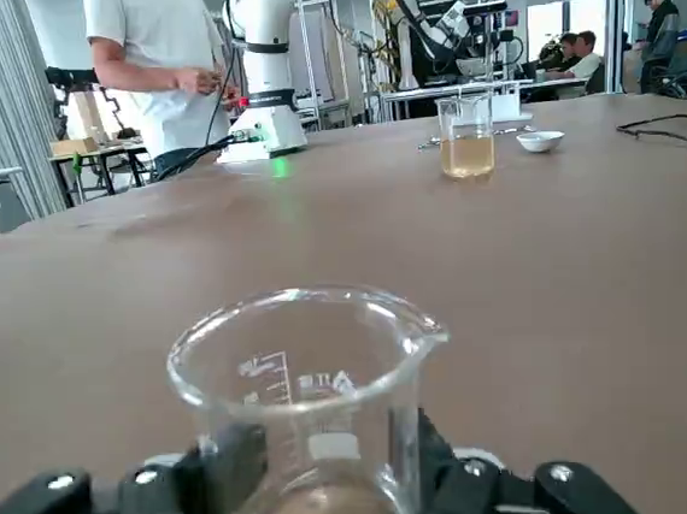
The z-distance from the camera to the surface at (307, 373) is 0.138m.
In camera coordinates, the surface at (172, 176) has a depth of 1.057m.
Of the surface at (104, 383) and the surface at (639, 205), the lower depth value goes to the surface at (104, 383).
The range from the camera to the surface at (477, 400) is 0.191m.
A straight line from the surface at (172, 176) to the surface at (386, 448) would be 1.053m long.
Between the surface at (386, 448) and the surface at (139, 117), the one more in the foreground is the surface at (386, 448).
